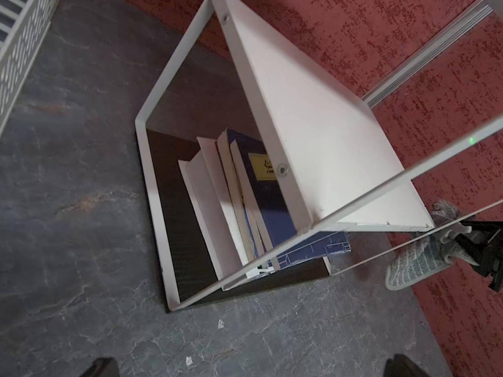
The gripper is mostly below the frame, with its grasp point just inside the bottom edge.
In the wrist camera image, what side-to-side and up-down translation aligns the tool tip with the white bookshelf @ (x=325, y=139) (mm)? 59mm right and 37mm up to line up with the white bookshelf @ (x=325, y=139).
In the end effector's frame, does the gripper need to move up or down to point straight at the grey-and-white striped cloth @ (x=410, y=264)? In the gripper frame, pointing straight at the grey-and-white striped cloth @ (x=410, y=264) requires the gripper to move down.
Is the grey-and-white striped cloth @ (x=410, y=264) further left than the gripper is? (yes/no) No.
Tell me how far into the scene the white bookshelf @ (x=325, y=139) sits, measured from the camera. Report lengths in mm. Close to 223mm.
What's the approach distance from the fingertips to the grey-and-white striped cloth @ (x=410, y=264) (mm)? That'd be 306mm.
